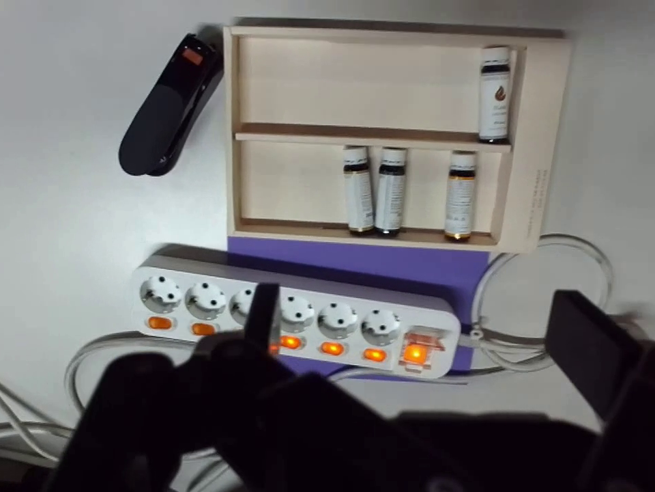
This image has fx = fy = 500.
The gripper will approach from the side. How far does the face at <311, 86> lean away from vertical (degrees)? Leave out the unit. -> 90
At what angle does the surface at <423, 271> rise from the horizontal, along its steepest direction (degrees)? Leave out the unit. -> 0
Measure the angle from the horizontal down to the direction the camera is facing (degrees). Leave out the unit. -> 72
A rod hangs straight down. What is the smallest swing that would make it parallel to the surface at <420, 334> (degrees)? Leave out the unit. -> 84
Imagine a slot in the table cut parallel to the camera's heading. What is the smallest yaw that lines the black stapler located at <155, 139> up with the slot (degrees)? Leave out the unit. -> 33
